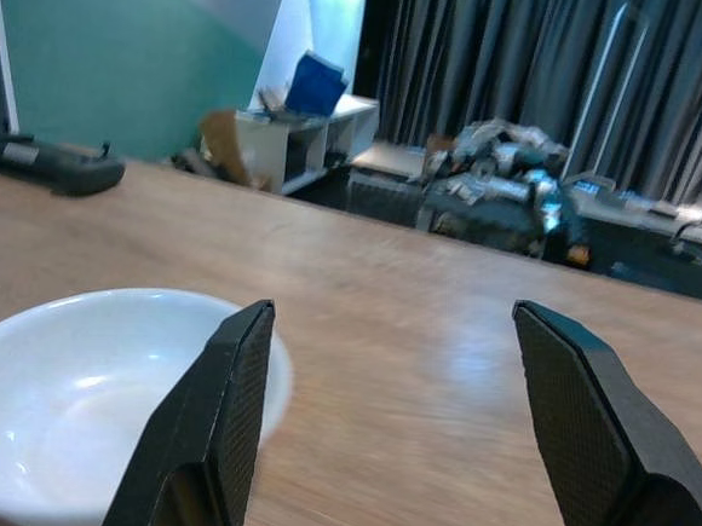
**Question:** How far is the spot at pixel <108, 259> away from the bowl at <85, 393>? Answer in cm. Roughly is fine. Format: JSON
**Answer:** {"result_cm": 19}

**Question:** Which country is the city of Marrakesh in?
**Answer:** Morocco

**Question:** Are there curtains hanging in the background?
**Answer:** Yes, dark curtains hang in the background.

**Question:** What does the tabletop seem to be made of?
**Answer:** It seems to be made of wood or a wood-look material.

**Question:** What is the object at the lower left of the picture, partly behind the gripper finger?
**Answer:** It is a white bowl.

**Question:** Tell me the distance from the viewpoint to the bowl at <85, 393>. Answer in cm. Roughly is fine. Format: JSON
**Answer:** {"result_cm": 27}

